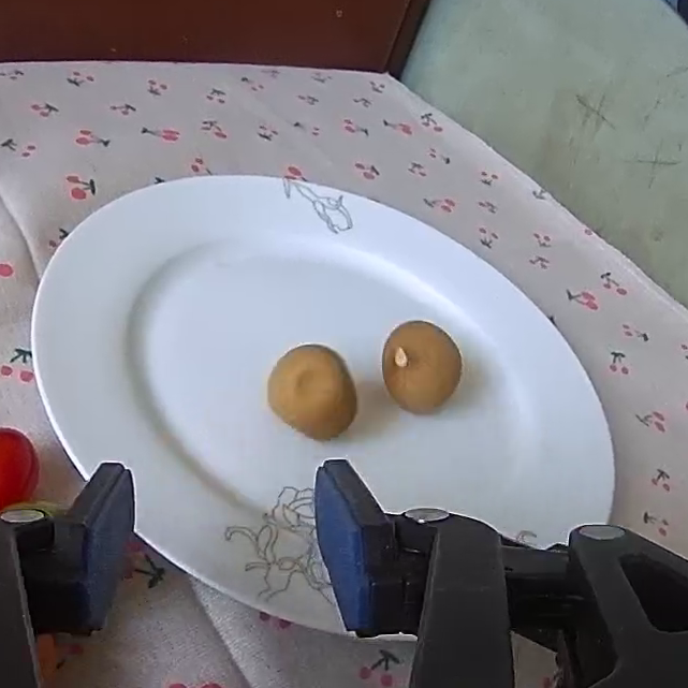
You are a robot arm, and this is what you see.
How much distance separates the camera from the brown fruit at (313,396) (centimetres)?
The camera sees the brown fruit at (313,396) at a depth of 23.7cm.
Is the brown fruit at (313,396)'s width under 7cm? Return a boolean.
True
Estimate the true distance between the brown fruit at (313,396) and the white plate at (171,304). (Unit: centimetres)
A string stretched from the brown fruit at (313,396) to the white plate at (171,304) would measure 6.3cm.
